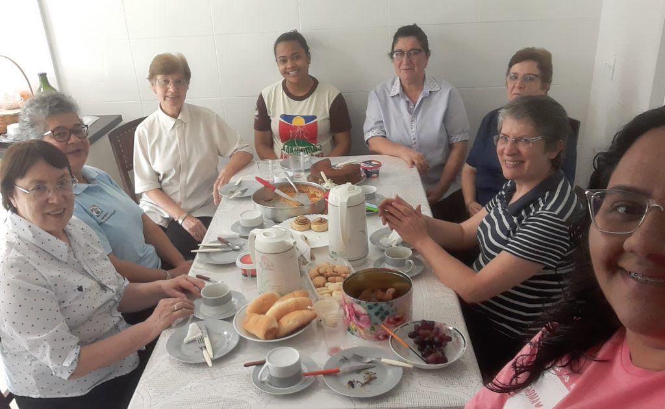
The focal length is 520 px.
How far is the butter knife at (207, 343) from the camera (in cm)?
123.9
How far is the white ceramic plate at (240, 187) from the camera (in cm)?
223.8
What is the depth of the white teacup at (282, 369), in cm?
110.9
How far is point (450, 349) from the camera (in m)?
1.186
